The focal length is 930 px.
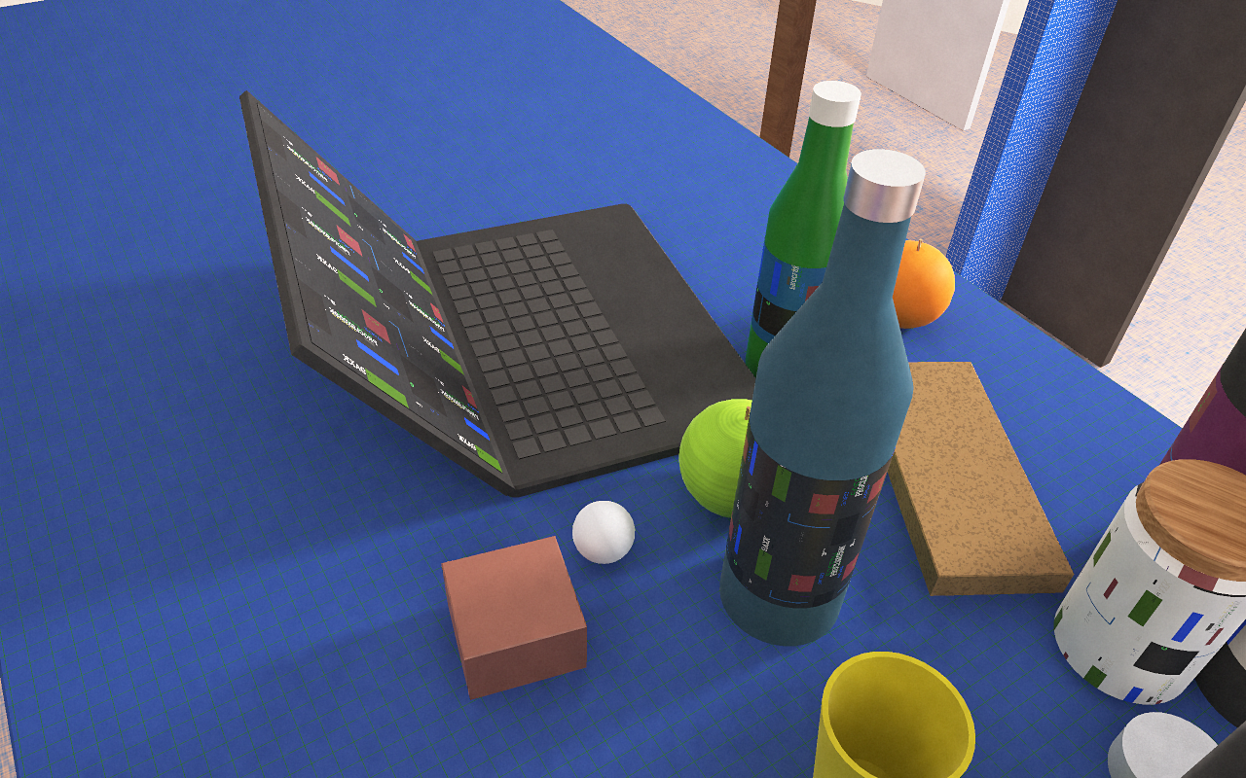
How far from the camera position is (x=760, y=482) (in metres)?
0.486

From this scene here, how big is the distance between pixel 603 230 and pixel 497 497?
31.9 cm

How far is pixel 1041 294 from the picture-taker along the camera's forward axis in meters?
2.248

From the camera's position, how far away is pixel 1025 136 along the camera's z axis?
77.39 inches

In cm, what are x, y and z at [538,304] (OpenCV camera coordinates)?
(-7.0, -7.0, 77.4)

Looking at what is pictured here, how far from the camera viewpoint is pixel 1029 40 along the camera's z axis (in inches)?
71.40

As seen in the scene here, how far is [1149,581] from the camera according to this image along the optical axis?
1.580 ft

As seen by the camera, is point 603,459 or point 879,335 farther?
point 603,459

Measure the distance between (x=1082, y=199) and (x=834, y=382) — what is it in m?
1.924

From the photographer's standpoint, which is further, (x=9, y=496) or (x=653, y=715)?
(x=9, y=496)

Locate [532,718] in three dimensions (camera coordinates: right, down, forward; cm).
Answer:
(-5.0, 18.4, 52.3)

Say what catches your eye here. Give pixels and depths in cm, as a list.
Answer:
- ball (604, 532): 57.5 cm

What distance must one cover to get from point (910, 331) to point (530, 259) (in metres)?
0.332

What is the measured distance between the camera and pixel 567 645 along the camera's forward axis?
0.523 m

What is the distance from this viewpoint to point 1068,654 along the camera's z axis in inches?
21.71

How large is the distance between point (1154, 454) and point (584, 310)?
446mm

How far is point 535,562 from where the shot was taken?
54.6 cm

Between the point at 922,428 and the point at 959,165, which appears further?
the point at 959,165
